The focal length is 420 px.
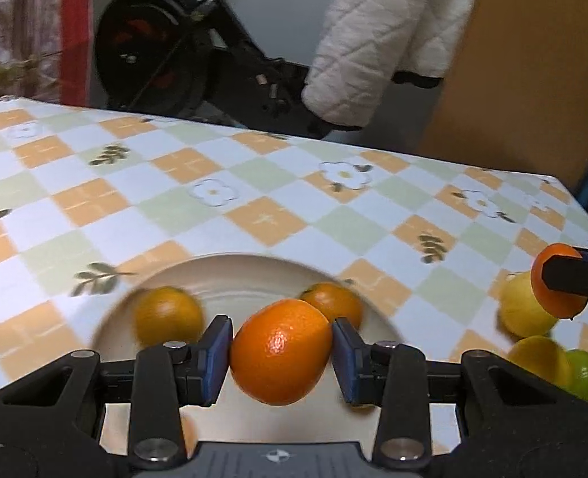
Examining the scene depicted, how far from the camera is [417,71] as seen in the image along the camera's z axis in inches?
32.36

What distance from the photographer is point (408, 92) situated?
1.075 metres

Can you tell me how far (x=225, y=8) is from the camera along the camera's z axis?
40.55 inches

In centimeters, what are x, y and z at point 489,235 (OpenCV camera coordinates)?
(21.9, -0.2, 43.4)

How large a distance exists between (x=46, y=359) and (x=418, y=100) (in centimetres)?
108.8

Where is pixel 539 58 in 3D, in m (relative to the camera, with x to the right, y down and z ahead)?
(0.413, -0.296, 0.564)

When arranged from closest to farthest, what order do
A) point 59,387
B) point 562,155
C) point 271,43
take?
point 59,387 → point 562,155 → point 271,43

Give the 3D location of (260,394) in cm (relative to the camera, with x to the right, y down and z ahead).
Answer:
(-1.1, 5.2, 13.3)

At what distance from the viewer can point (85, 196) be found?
1.122 ft

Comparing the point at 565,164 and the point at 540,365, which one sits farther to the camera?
the point at 565,164

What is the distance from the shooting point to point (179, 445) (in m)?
0.061

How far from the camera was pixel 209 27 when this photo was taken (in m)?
1.069

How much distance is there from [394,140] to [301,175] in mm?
829

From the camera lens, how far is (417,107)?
1085 mm

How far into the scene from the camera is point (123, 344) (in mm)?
227

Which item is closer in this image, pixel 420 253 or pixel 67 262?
pixel 67 262

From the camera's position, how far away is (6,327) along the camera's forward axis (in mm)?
225

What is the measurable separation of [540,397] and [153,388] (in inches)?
3.23

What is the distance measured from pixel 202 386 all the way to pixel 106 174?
1.080 feet

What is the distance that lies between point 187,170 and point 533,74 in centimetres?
58.2

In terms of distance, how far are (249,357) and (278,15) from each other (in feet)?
4.486

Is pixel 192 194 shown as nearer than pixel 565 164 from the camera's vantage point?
Yes

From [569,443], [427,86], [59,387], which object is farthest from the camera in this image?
[427,86]
